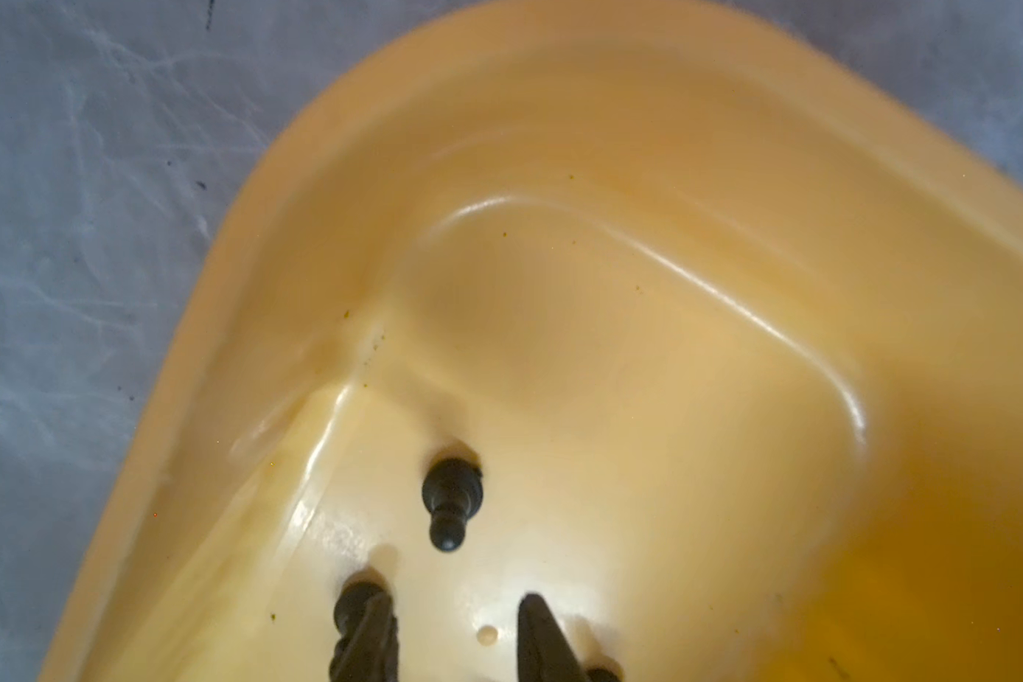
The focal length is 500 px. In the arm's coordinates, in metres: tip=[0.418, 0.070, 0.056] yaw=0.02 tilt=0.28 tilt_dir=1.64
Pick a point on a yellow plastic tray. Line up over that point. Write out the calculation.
Yellow plastic tray: pixel (602, 250)
Where the gripper would land: (456, 553)
Error right in the image: about 0.035 m
Error up in the image: about 0.066 m
Image right, in the arm's axes = (cos(yaw), sin(yaw)) = (cos(0.02), sin(0.02)) = (1.000, 0.020)
Image up, in the arm's axes = (-sin(yaw), cos(yaw)) = (-0.020, 1.000)
Move = error right * image right + error up * image up = 0.035 * (1.000, 0.020) + 0.066 * (-0.020, 1.000) = (0.034, 0.067) m
Target = tip + move = (0.418, 0.070) + (0.034, 0.067) = (0.452, 0.137) m
Distance to move = sqrt(0.034^2 + 0.067^2) = 0.075 m
Lined up before moving (within 0.02 m)? 0.075 >= 0.02, so no
